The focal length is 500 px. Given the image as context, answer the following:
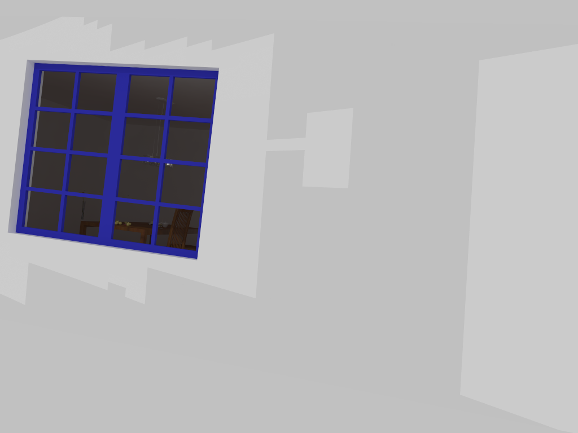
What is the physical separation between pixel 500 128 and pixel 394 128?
66cm

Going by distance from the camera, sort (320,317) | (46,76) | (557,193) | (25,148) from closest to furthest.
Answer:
1. (557,193)
2. (320,317)
3. (25,148)
4. (46,76)

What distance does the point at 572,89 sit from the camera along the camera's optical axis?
310cm

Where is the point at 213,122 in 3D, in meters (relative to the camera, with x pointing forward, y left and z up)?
(3.69, 0.55, 0.69)

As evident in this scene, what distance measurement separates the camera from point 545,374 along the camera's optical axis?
3102 mm

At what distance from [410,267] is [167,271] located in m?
1.77

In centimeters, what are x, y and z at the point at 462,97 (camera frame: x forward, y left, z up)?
(326, -113, 77)

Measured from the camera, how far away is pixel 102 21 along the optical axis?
12.9 feet

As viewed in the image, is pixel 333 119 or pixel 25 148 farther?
pixel 25 148

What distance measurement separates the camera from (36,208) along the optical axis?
26.5ft

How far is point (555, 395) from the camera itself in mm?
3085

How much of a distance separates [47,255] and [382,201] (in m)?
2.68

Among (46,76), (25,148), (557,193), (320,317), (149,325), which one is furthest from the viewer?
(46,76)

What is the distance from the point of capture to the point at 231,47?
3666 mm

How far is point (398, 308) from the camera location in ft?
10.9

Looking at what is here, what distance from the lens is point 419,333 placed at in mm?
3292

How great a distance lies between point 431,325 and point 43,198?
7039 mm

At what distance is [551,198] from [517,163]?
294 millimetres

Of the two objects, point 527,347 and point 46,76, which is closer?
point 527,347

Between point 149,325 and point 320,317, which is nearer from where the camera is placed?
point 320,317

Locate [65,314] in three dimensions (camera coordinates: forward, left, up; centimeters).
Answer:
(396, 177, -78)

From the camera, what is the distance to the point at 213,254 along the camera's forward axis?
12.0ft

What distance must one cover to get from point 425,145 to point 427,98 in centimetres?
31
